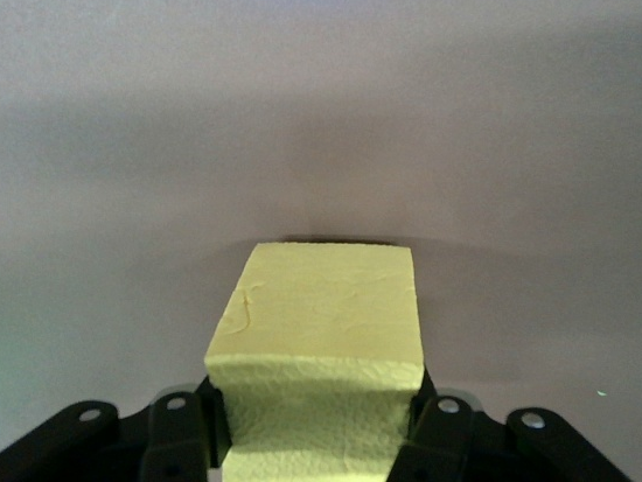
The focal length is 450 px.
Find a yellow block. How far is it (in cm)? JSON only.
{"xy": [314, 360], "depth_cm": 11.3}
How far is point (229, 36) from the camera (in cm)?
14.9
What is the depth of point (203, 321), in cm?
20.0
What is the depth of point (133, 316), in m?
0.20
